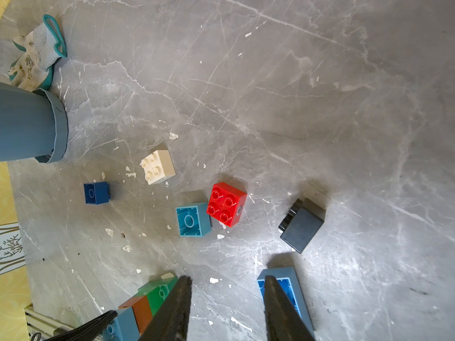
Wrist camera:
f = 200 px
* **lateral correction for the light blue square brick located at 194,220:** left
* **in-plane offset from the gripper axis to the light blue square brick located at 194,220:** 1.3 inches to the left / 2.0 inches down
